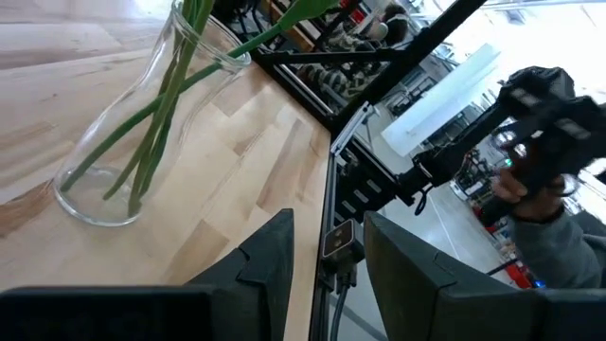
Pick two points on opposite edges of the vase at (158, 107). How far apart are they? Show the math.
Actual size ≈ 15.0 cm
Edges: (82, 220), (218, 21)
Size in the image = √((218 − 82)² + (220 − 21)²) = 241 px
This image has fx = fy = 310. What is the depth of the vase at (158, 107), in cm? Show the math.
Distance from the camera = focal length × actual size ÷ size in the image = 310 × 15.0 ÷ 241 = 19.3 cm
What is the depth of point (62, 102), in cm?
24.2
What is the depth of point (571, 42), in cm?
378.8
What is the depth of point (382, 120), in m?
4.581
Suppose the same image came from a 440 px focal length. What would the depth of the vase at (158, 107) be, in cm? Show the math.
Distance from the camera = focal length × actual size ÷ size in the image = 440 × 15.0 ÷ 241 = 27.4 cm
